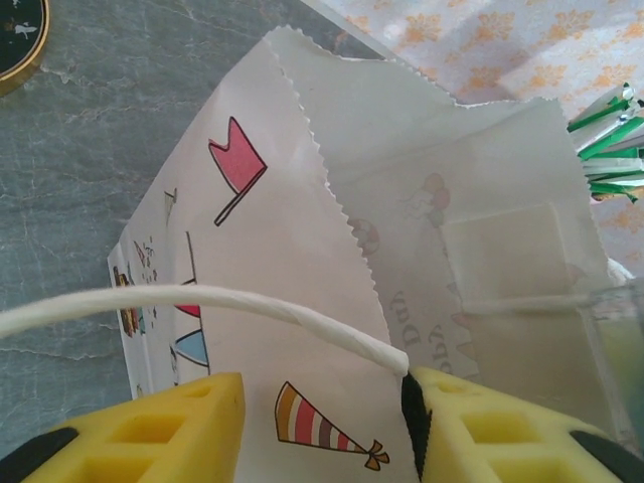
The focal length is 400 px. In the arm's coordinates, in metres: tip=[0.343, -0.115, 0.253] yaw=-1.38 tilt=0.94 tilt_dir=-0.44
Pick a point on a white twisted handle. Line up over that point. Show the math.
White twisted handle: pixel (201, 300)
Where the gripper would land: (322, 388)
Error right in the picture: about -0.027 m
Error up in the picture: about 0.020 m
Picture right, in the arm's axes = (cos(yaw), sin(yaw)) = (cos(-1.38), sin(-1.38)) = (0.190, -0.982)
Picture up, in the arm's axes = (-sin(yaw), cos(yaw)) = (0.982, 0.190)
Move = error right * picture right + error up * picture up = -0.027 * (0.190, -0.982) + 0.020 * (0.982, 0.190) = (0.015, 0.030) m
Goal = tip + move = (0.343, -0.115) + (0.015, 0.030) = (0.358, -0.085) m
Length of the move = sqrt(0.015^2 + 0.030^2) = 0.034 m
Lined up to begin with (within 0.02 m)? 0.034 >= 0.02, so no
